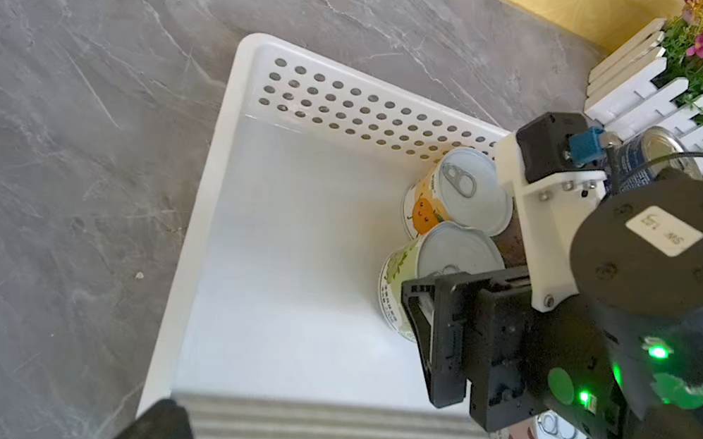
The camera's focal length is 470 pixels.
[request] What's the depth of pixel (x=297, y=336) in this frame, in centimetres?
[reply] 35.2 cm
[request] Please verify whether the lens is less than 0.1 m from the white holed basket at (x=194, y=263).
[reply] no
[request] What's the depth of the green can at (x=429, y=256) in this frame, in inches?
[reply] 13.3 in
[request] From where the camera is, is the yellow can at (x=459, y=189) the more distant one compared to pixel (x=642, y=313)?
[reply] yes
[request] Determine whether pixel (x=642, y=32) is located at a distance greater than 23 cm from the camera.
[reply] yes
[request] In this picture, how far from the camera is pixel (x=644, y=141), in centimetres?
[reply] 43.0 cm
